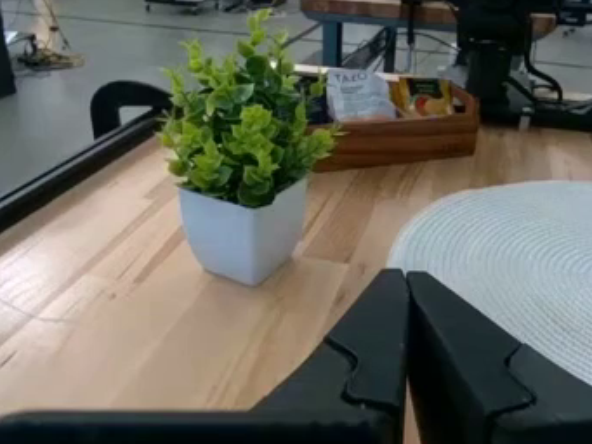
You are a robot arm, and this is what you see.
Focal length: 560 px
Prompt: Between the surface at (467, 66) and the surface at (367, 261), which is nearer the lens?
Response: surface at (367, 261)

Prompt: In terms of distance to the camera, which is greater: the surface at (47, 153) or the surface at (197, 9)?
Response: surface at (197, 9)

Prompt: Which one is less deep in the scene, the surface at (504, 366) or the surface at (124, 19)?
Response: surface at (504, 366)

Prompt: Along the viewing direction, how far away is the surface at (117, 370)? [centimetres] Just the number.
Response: 34.0

